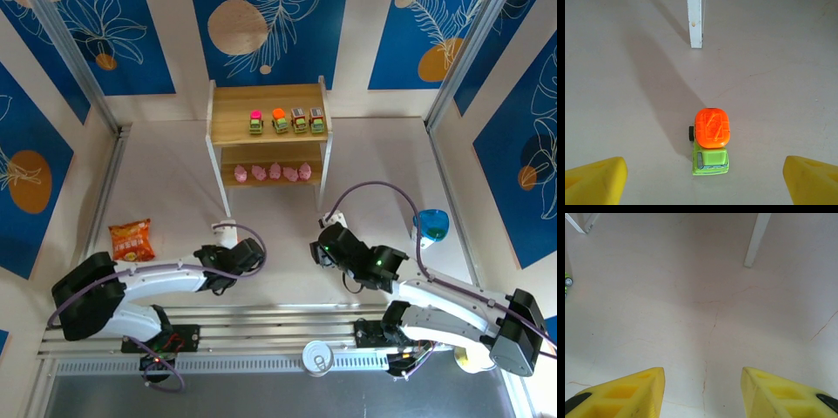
would 240 mm of forward travel leave the gripper short of the white shelf leg at pixel <695, 23>
=> Nope.
how far sideways is the white shelf leg at pixel <695, 23> from the tool tip
=> That's 8 mm to the left.
The white shelf leg at pixel <695, 23> relative to the end effector axis, up/down, as seen from the wrist camera?
=> About 70 mm up.
